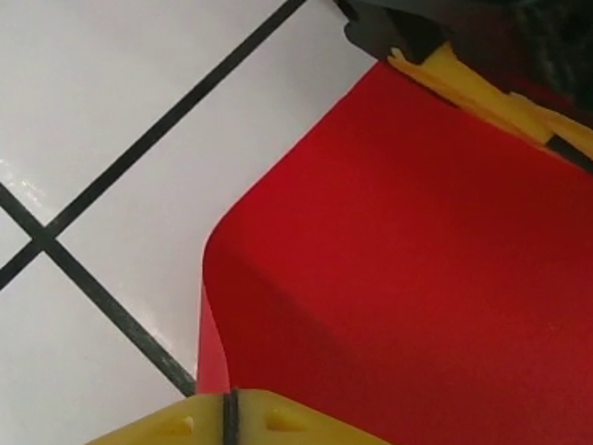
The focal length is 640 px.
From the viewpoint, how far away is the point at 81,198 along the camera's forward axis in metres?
0.148

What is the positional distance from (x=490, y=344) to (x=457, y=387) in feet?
0.040

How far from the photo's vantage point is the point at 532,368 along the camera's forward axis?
0.144m

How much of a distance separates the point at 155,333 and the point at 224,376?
22 millimetres

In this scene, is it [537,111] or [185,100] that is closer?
[537,111]

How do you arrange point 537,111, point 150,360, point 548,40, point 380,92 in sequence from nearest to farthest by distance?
point 548,40
point 537,111
point 150,360
point 380,92

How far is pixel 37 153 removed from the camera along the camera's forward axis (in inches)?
5.92

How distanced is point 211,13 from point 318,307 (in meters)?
0.082

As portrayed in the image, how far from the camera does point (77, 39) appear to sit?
16.0 cm

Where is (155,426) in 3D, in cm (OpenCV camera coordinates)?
(-1.8, 2.5, 7.9)

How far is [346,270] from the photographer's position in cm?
14.6

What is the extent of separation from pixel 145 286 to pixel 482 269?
0.076m

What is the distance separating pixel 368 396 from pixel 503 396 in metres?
0.028

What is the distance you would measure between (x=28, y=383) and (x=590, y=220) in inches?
5.19

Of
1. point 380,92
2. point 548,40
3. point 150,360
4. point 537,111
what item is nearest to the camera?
point 548,40

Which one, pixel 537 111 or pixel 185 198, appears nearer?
pixel 537 111

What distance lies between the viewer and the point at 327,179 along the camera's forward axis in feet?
0.501

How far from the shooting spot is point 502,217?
152 mm

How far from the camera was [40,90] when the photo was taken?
155 millimetres

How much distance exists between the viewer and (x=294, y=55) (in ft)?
0.534

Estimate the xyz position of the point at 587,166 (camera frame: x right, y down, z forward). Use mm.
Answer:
(65, -13, 152)

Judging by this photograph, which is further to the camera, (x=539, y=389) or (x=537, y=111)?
(x=539, y=389)

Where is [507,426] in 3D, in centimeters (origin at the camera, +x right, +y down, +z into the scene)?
(4.3, 4.2, 14.0)
